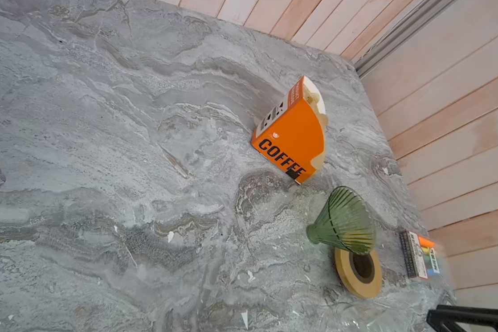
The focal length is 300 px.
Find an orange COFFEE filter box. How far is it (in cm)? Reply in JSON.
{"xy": [289, 132], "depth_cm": 44.8}
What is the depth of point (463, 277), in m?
0.71
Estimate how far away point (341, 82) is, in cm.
74.9
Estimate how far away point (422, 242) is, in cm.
63.5
